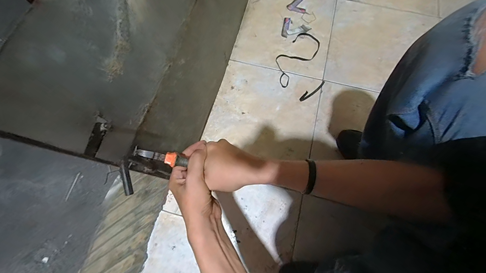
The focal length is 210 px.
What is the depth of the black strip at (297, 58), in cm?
76.7
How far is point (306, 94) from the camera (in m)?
0.700
